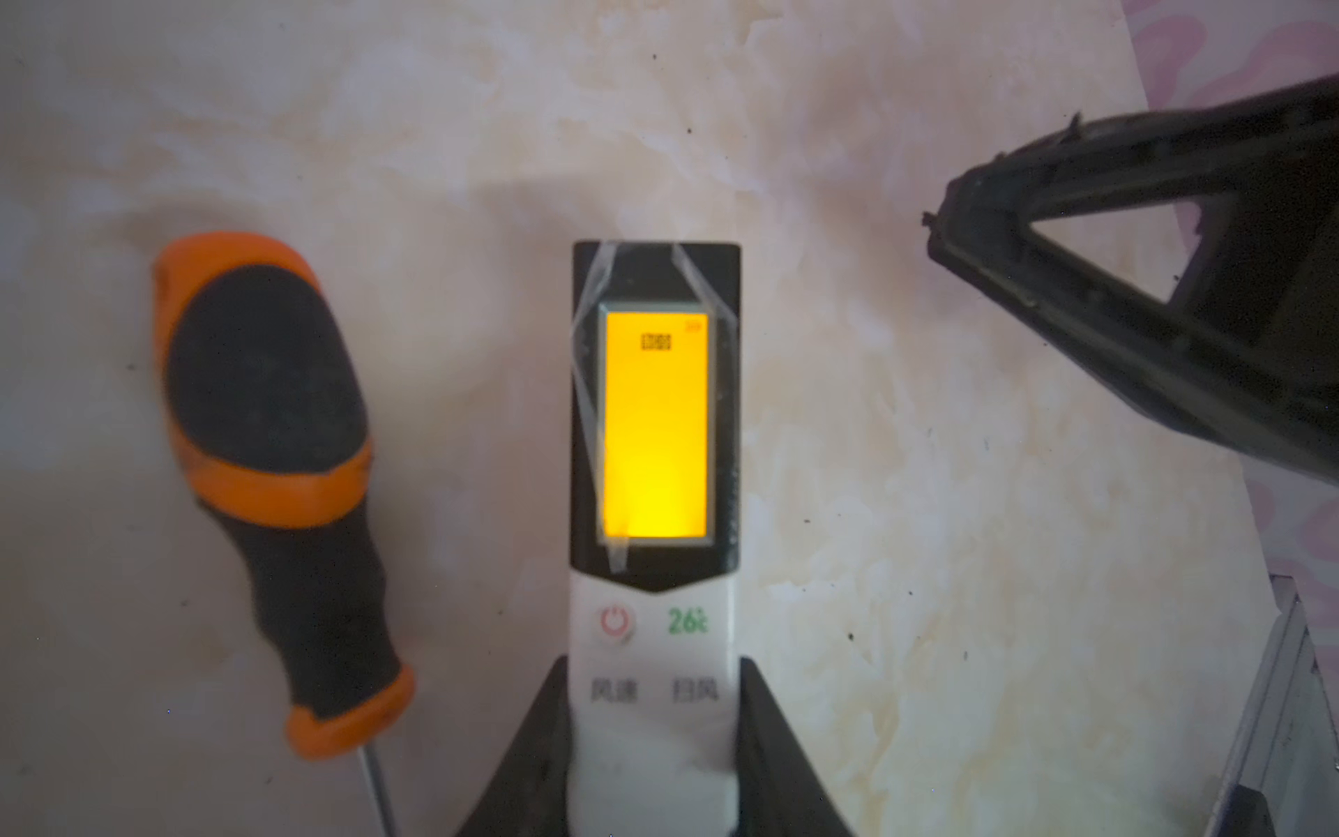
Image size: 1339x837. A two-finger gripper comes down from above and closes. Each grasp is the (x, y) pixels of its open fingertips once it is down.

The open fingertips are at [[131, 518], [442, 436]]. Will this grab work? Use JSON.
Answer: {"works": true}

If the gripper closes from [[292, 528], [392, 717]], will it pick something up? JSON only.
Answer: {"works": false, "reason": "finger_hits_object"}

